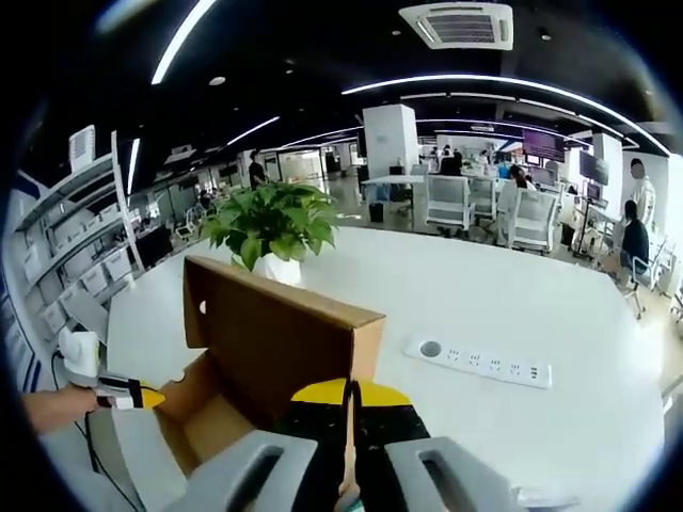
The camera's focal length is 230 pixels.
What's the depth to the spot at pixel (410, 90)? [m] 3.58 m
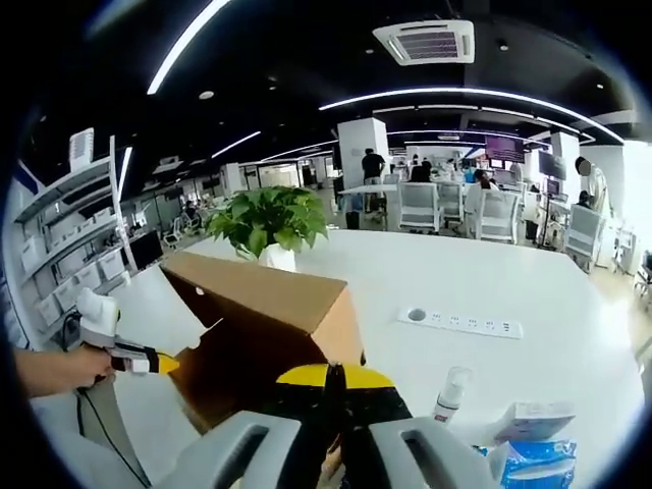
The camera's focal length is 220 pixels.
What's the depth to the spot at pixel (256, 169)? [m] 5.45 m
